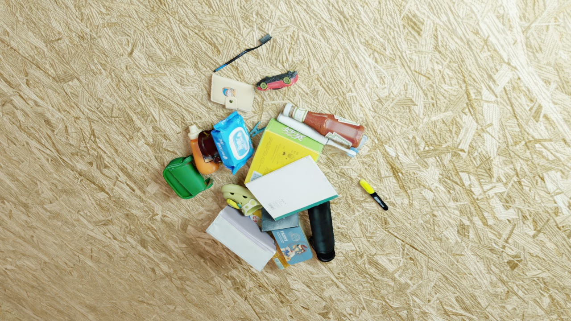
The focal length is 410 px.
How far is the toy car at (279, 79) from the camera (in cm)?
98.9
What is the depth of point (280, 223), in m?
1.202
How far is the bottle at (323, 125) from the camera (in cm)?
101.8
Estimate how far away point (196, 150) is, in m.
1.139
